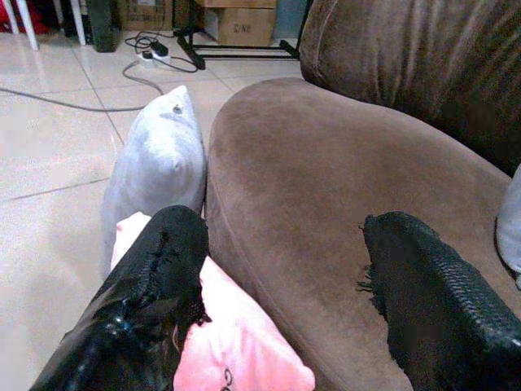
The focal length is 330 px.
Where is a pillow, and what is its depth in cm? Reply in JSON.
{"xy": [159, 169], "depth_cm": 43.1}
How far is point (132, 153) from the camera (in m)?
0.49
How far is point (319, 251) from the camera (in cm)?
34.7
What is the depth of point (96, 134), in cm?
108.5
